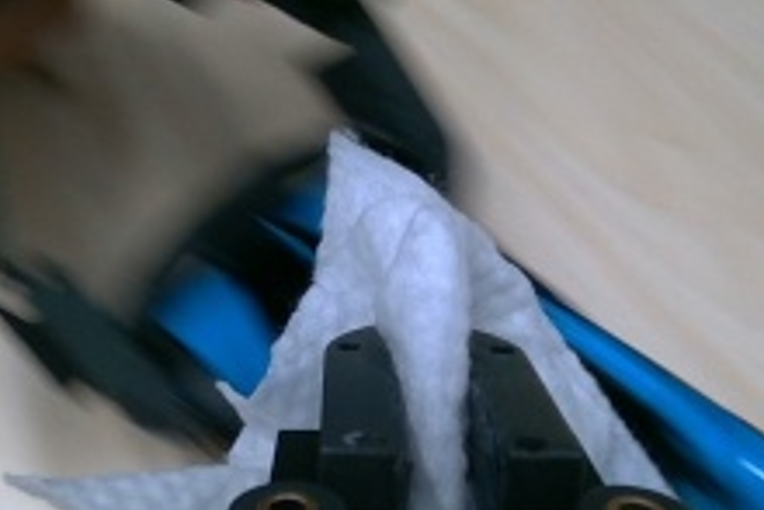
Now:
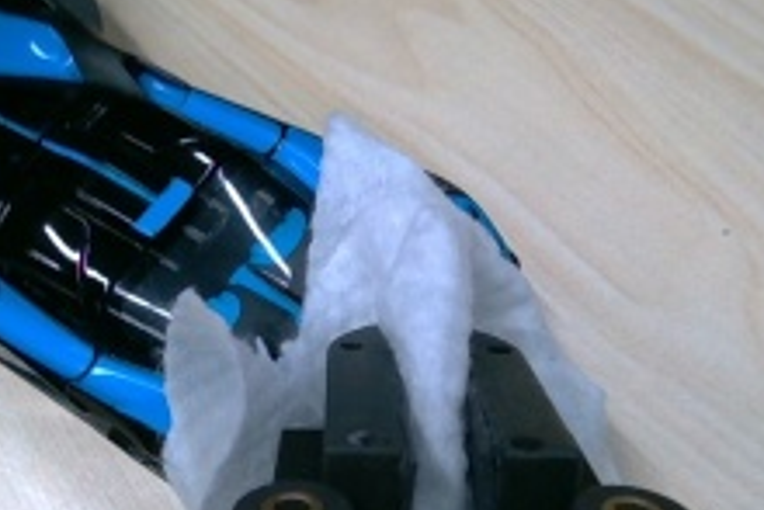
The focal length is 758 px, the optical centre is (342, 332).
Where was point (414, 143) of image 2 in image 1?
[762, 396]
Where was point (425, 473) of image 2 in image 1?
moved
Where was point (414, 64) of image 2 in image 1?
[757, 300]
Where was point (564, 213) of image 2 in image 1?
out of view
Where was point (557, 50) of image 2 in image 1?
out of view
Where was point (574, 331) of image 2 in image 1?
out of view
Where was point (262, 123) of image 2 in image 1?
[661, 377]
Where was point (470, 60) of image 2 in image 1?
out of view
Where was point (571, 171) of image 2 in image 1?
out of view
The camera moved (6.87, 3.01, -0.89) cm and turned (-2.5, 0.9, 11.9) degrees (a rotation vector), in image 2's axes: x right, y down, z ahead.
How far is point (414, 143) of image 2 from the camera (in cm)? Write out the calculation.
In image 1: (762, 396)
Lens distortion: small
Without the rotation = (762, 396) rotated by (2.5, -0.9, -11.9) degrees = (747, 277)
Parallax in x = 747 − 414 = 333 px
Pixels from centre = 747 − 342 = 405 px
Depth = (focal length × move right − pixels from centre × move ahead) / parallax = (758 × 6.87 − 405 × (-0.89)) / 333 = (5207.46 − (-360.45)) / 333 = 5567.91 / 333 = 16.7 cm
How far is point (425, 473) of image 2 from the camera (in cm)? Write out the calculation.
In image 1: it moved, so can't triangulate
Estimated depth ≈ 8.1 cm
